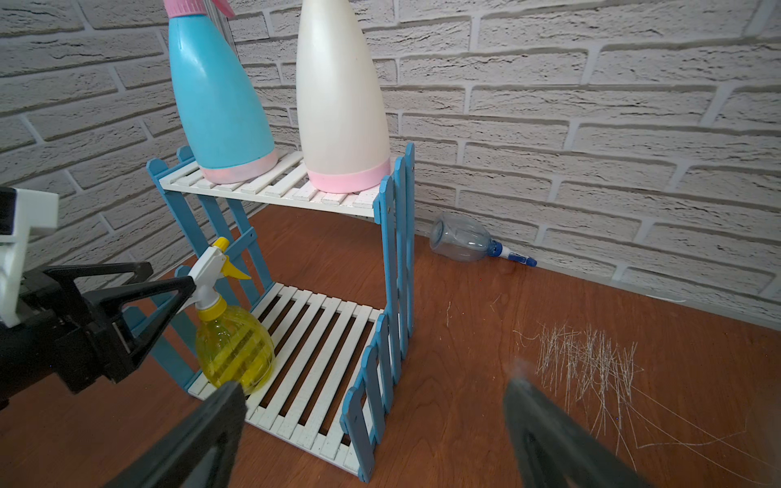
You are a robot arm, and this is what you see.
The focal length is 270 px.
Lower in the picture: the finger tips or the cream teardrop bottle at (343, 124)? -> The finger tips are lower in the picture.
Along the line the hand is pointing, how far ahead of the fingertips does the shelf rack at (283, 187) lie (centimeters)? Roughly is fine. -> Close to 21 centimeters.
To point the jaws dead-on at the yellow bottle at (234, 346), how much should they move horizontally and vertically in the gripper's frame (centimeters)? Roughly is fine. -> Move the gripper 19 centimeters left and 19 centimeters down.
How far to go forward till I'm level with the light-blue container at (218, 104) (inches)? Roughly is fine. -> Looks like 9 inches.
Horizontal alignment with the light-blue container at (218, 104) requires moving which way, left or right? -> That's left.
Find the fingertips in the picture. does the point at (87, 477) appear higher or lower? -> The point at (87, 477) is lower in the picture.
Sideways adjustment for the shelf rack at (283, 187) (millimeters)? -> It comes to 99 millimeters left.
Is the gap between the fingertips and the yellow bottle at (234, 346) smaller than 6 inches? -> Nope.
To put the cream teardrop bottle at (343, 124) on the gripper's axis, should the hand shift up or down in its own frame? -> Go up.
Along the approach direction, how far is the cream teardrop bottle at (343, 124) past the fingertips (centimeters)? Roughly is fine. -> Approximately 19 centimeters.
